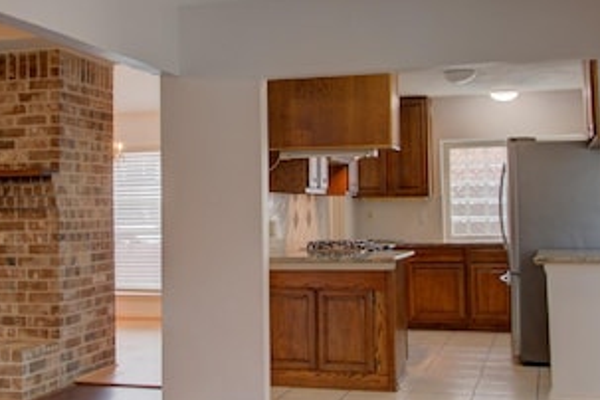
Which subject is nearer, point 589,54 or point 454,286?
point 589,54

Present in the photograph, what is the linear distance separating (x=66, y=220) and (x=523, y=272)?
3.51 meters

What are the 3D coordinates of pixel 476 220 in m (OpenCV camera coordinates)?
(1.86, 0.21, 9.89)

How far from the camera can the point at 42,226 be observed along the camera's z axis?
6.33 metres

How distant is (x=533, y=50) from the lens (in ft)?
15.3

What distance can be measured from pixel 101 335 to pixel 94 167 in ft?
4.24

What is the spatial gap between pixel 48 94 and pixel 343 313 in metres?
2.53

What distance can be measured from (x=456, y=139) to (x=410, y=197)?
808mm

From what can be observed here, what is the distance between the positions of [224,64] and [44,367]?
251cm

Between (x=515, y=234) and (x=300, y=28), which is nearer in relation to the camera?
(x=300, y=28)

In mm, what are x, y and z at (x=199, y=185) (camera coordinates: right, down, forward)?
(-574, -85, 5121)

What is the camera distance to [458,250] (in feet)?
29.9

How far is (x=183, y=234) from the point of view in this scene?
5.14m

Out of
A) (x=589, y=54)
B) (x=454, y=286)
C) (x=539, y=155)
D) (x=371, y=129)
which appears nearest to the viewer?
(x=589, y=54)

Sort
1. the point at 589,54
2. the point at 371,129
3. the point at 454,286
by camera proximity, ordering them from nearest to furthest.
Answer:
the point at 589,54 → the point at 371,129 → the point at 454,286

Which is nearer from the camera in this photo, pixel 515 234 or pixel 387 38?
pixel 387 38

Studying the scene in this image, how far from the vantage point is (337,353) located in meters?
6.13

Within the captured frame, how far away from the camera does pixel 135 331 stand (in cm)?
919

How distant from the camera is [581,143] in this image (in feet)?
24.1

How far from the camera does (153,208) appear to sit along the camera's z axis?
10.2 metres

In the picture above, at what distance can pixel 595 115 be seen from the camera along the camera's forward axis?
5808 millimetres

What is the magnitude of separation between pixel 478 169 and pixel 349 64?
17.3 feet

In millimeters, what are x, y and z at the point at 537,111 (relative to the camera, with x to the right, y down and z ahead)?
(2460, -925, 9658)
